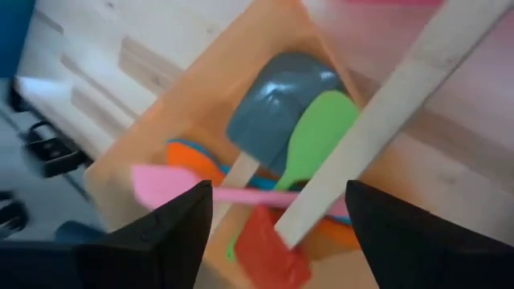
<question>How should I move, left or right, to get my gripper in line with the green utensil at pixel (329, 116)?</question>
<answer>Right</answer>
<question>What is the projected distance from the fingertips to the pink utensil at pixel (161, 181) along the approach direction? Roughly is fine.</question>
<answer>~11 centimetres</answer>
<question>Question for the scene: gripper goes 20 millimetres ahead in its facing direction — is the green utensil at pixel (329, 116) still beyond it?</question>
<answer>Yes</answer>
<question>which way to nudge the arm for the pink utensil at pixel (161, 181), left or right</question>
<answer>Left</answer>
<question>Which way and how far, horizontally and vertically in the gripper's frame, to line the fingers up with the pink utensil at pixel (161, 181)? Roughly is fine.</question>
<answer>9 centimetres to the left and 5 centimetres down</answer>
